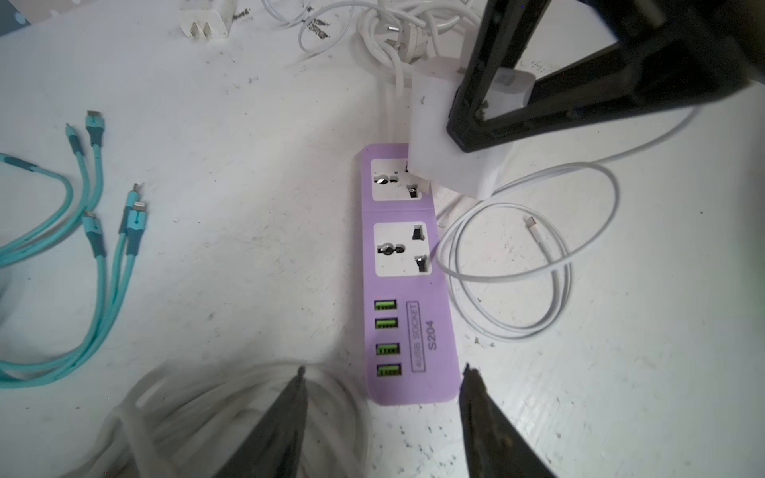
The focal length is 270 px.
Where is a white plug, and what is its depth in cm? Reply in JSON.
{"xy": [205, 17], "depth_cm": 28.1}
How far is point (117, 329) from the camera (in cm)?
17.0
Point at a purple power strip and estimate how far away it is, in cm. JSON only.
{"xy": [415, 374], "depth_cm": 13.8}
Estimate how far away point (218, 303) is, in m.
0.178
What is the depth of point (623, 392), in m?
0.163
